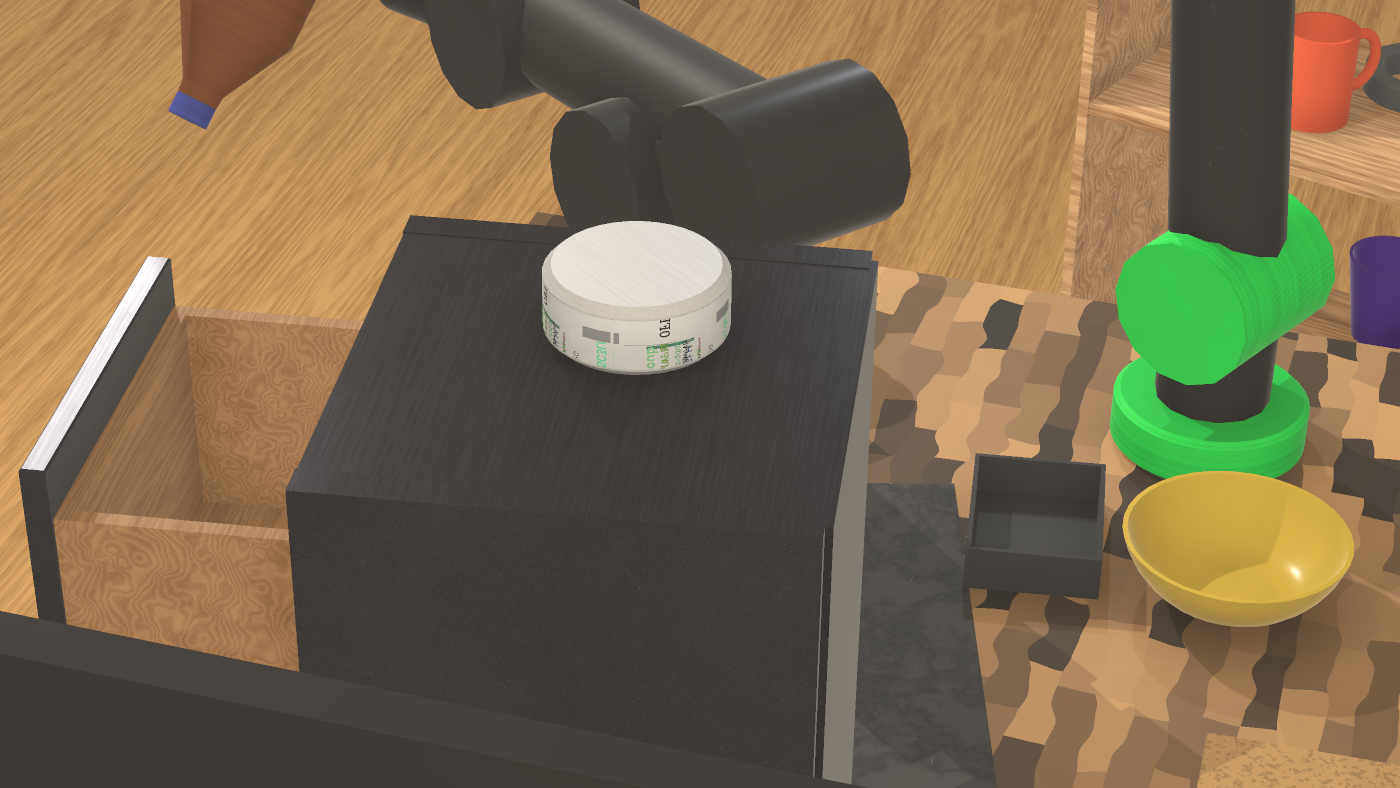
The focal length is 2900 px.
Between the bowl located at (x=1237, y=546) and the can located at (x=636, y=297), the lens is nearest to the can.
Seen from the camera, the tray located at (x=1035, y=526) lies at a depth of 1.76 meters.
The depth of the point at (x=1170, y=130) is 1.74 meters.
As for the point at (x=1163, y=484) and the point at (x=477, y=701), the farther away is the point at (x=1163, y=484).
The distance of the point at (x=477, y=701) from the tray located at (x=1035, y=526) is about 0.60 meters.
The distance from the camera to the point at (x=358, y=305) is 3.41 meters.
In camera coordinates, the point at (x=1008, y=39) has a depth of 4.04 meters.
